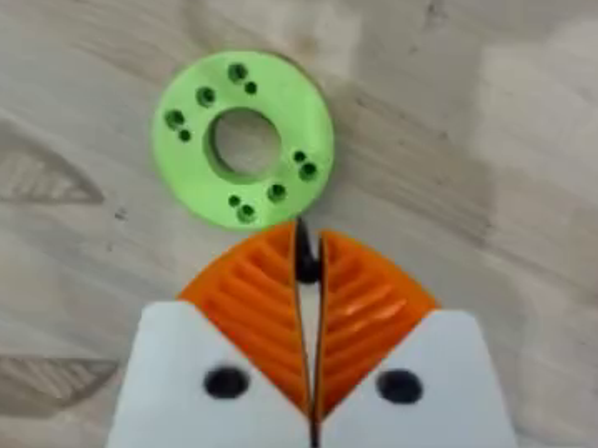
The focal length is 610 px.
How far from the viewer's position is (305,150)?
0.959 ft

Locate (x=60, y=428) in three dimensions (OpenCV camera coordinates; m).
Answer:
(-0.149, 0.128, 0.379)

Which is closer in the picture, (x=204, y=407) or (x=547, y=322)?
(x=204, y=407)

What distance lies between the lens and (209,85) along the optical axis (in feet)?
0.938

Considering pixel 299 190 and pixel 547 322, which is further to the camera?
pixel 547 322

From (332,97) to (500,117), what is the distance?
0.084 m

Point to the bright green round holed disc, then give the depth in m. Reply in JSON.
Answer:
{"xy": [244, 139], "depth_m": 0.309}

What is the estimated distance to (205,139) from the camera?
29.8 cm

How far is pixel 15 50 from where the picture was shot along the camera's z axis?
0.990 feet

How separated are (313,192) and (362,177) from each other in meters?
0.032

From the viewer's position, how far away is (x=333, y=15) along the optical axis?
28.9cm

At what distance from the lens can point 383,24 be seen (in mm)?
289

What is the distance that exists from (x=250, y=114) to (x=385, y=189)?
0.260 feet

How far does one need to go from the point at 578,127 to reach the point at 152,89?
0.213 m

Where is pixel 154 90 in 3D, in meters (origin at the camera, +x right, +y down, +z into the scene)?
(-0.073, -0.067, 0.305)

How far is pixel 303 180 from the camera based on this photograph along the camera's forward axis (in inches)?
11.70

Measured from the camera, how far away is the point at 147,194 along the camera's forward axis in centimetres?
32.4

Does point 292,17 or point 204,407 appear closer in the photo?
point 204,407
